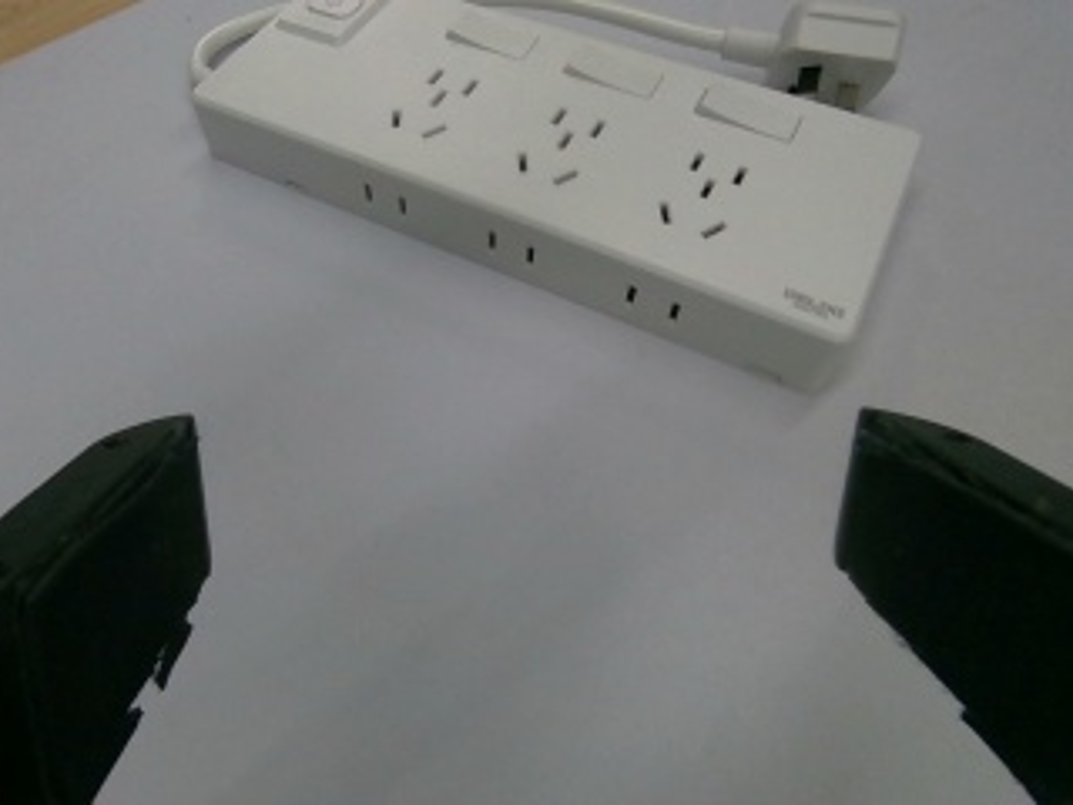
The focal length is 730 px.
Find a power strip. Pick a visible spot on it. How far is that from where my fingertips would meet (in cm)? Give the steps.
Where the fingertips would meet: pixel (508, 451), depth ≈ 11.4 cm
Power strip: pixel (675, 192), depth ≈ 20.4 cm
Forward = object depth − fingertip depth = 20.4 − 11.4 = 9.0 cm
Right of the fingertips ≈ 5.5 cm
Down from the fingertips ≈ -6.7 cm
Straight-line distance = √(forward² + right² + down²) = √(9.0² + 5.5² + (-6.7)²) = 12.5 cm
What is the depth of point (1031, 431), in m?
0.19
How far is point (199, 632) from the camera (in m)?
0.17
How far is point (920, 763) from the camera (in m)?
0.15
